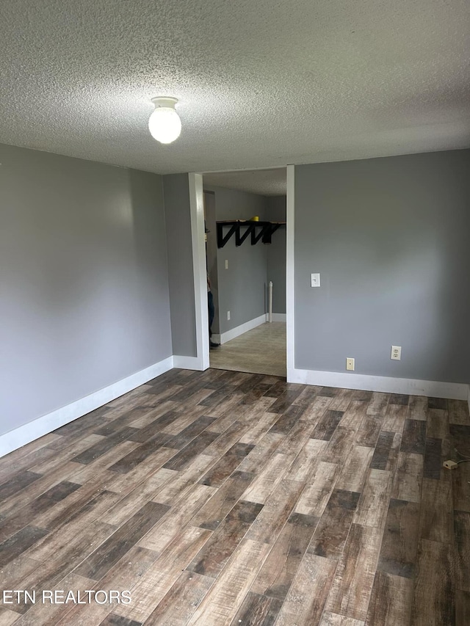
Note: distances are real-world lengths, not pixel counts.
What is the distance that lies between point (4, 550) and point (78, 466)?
2.59ft

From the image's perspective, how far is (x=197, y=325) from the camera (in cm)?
472

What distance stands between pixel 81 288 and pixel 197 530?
2172 millimetres

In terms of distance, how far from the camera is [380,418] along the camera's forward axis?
3.47 meters

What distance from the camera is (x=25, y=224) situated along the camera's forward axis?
308cm

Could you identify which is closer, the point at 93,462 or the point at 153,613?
the point at 153,613

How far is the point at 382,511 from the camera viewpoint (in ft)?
7.56

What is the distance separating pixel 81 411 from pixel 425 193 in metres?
3.39

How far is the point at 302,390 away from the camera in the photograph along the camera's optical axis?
417 centimetres

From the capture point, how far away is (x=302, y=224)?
412cm

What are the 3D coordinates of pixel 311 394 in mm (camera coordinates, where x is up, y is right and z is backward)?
(-749, 699, -4043)

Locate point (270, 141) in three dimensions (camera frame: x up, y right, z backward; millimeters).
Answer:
(1195, 248, -3059)

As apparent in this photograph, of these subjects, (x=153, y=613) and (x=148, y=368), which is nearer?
(x=153, y=613)

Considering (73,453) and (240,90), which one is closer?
(240,90)

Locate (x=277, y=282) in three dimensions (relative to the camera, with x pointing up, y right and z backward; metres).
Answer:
(0.51, 0.71, -7.42)

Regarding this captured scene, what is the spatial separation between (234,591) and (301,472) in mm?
998

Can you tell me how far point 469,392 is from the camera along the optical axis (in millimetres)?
3629

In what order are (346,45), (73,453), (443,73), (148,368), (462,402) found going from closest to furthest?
(346,45) → (443,73) → (73,453) → (462,402) → (148,368)

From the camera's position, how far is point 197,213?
453cm

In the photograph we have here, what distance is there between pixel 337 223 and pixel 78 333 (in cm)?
244

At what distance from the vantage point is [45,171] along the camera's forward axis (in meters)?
3.21

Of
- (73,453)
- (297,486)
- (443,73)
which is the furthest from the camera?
(73,453)

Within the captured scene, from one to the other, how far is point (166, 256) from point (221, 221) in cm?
141
